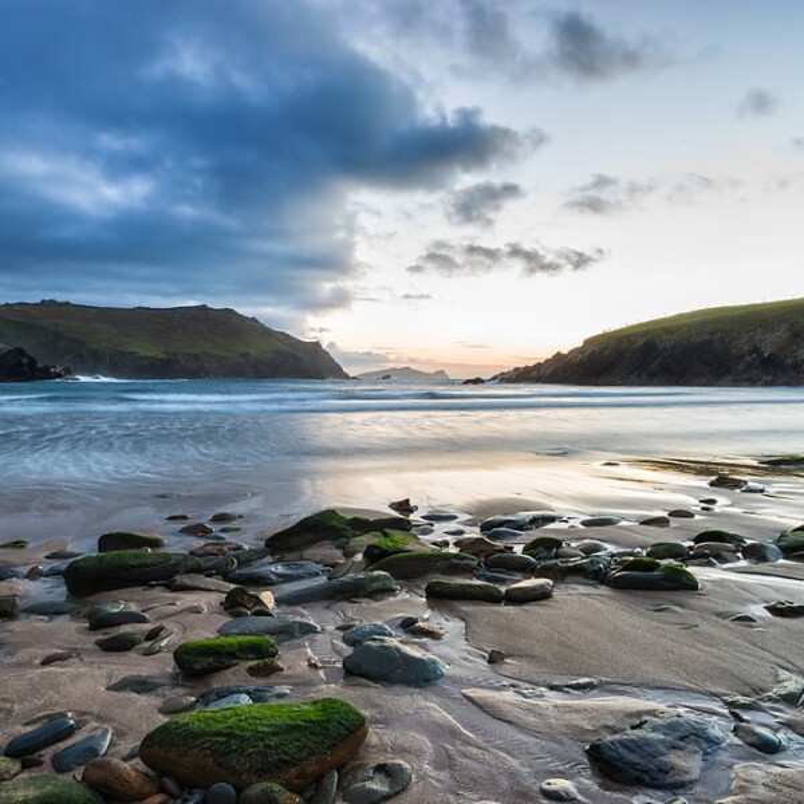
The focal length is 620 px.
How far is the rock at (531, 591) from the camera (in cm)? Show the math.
Opposite edges: (503, 595), (553, 586)
Physical size: about 40.4 cm
Size in pixels = sqrt((553 - 503)^2 + (595 - 586)^2) = 51 px
Depth = focal length * physical size / size in pixels = 620 * 40.4 / 51 = 491.1 cm
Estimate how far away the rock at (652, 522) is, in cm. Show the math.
Opposite edges: (638, 522), (670, 522)
Physical size: about 39.9 cm
Size in pixels = 670 - 638 = 32 px
Depth = focal length * physical size / size in pixels = 620 * 39.9 / 32 = 773.1 cm
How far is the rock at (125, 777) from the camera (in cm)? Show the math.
Opposite edges: (86, 765), (156, 795)
Physical size: about 30.2 cm
Size in pixels = sqrt((156 - 86)^2 + (795 - 765)^2) = 76 px
Depth = focal length * physical size / size in pixels = 620 * 30.2 / 76 = 246.4 cm
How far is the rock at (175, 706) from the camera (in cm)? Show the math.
Opposite edges: (158, 709), (198, 699)
Physical size: about 21.3 cm
Size in pixels = sqrt((198 - 158)^2 + (709 - 699)^2) = 41 px
Depth = focal length * physical size / size in pixels = 620 * 21.3 / 41 = 322.1 cm
